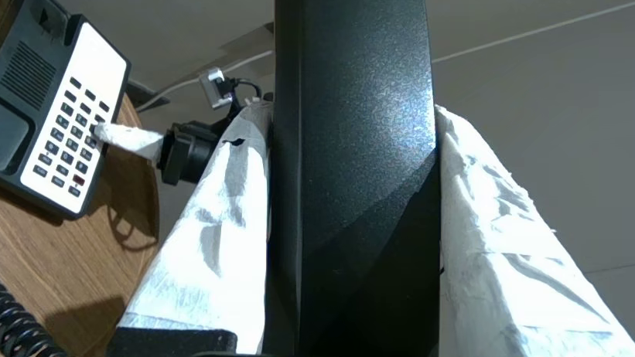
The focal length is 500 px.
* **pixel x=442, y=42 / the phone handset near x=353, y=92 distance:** 97.1 centimeters.
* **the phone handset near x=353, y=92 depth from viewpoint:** 10.4 centimeters.
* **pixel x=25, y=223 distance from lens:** 47.7 centimeters.
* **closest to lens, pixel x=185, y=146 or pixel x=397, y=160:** Pixel x=397, y=160.
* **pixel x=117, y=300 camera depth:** 57.5 centimeters.
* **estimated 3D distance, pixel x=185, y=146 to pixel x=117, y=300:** 20.4 centimeters.
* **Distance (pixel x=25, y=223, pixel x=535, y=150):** 83.9 centimeters.
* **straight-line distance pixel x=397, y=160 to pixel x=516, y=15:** 97.4 centimeters.
